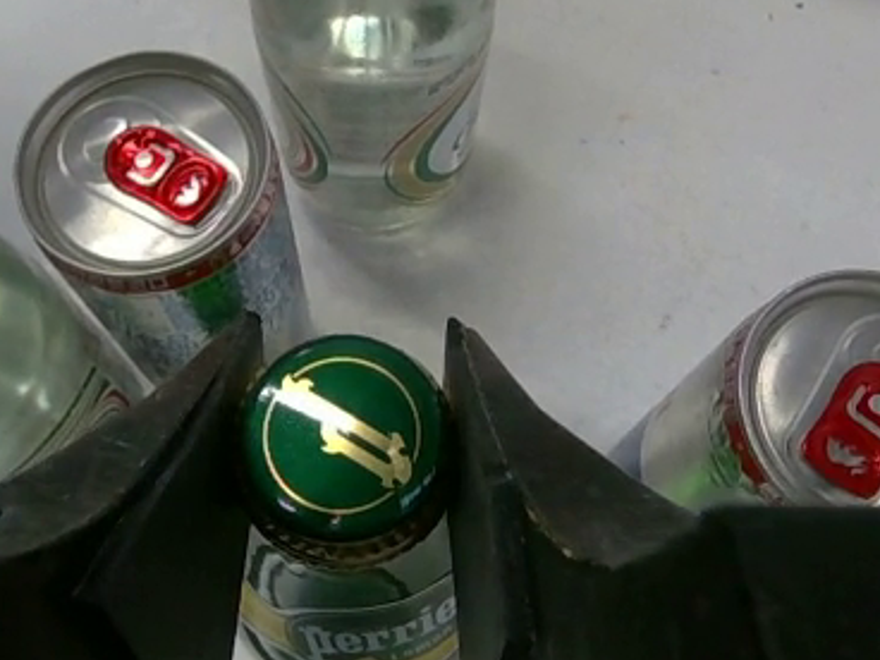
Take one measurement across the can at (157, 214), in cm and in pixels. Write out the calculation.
Real size: about 4.9 cm
Opposite edges: (36, 243), (281, 186)
Apparent size = sqrt((281 - 36)^2 + (243 - 186)^2) = 252 px
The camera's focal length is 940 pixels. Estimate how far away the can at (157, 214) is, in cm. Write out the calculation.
Distance from the camera = focal length * real size / apparent size = 940 * 4.9 / 252 = 18.3 cm
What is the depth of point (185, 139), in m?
0.191
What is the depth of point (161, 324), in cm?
20.1
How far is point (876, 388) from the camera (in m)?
0.166
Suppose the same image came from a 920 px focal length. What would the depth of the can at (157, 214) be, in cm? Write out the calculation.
Distance from the camera = focal length * real size / apparent size = 920 * 4.9 / 252 = 17.9 cm
